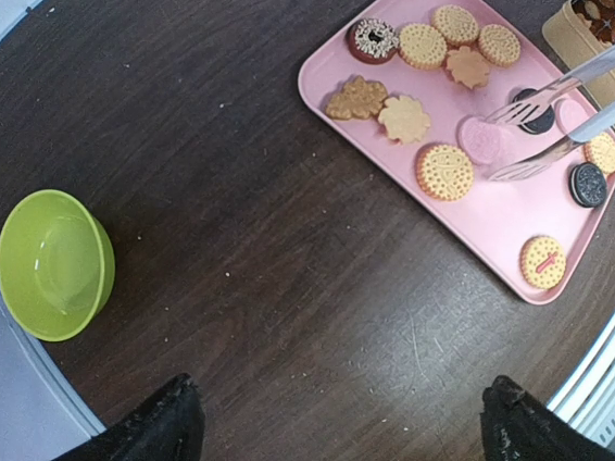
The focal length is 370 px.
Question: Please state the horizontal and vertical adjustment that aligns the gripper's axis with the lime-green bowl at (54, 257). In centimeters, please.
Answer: 24.4 centimeters to the left / 5.0 centimeters down

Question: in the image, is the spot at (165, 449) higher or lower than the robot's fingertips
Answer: lower

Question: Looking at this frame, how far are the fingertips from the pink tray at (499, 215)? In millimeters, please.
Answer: roughly 256 millimeters

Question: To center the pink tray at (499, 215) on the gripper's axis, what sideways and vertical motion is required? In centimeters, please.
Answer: 13.8 centimeters to the right / 4.1 centimeters down

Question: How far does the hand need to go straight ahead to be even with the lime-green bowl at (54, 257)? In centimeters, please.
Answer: roughly 14.3 centimeters

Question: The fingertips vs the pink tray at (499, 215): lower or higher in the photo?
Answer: lower

